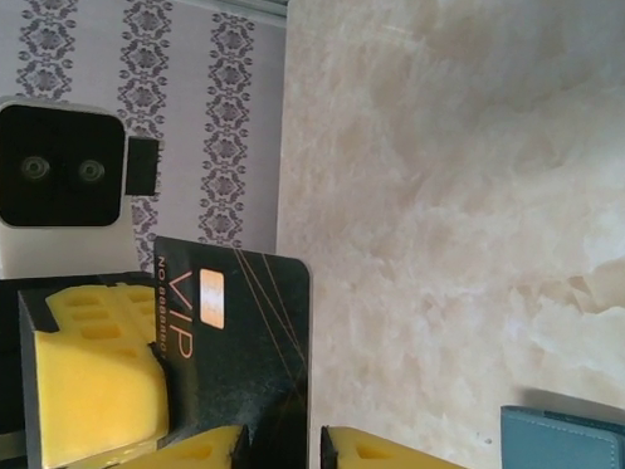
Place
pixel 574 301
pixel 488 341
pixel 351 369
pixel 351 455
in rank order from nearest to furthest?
1. pixel 351 455
2. pixel 574 301
3. pixel 488 341
4. pixel 351 369

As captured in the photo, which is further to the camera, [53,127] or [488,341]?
[488,341]

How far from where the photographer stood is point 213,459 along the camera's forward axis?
7.3 centimetres

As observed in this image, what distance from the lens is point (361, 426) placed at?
466 millimetres

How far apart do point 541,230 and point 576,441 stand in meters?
0.12

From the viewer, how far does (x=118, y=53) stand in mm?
730

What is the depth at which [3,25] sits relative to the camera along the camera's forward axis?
66.8 centimetres

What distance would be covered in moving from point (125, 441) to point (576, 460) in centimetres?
23.0

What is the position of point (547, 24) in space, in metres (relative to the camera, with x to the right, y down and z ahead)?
(0.142, -0.127, 0.313)

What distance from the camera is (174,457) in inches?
2.90

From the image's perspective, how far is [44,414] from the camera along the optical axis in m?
0.11

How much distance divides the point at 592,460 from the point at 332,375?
31.5cm

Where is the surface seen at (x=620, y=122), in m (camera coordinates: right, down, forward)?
(0.157, -0.057, 0.264)

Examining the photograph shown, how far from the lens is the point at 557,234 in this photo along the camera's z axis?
11.45 inches

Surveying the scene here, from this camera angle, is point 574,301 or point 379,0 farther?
point 379,0

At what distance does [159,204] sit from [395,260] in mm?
429

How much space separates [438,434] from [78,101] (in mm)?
643

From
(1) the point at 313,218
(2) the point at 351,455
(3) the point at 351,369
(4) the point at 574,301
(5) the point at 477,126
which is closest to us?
(2) the point at 351,455

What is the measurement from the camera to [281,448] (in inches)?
3.30

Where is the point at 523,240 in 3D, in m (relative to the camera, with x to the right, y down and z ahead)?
(0.130, 0.004, 0.313)

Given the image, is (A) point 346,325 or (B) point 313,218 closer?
(A) point 346,325

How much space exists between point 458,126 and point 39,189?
30.2 cm

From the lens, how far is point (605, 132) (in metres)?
0.27
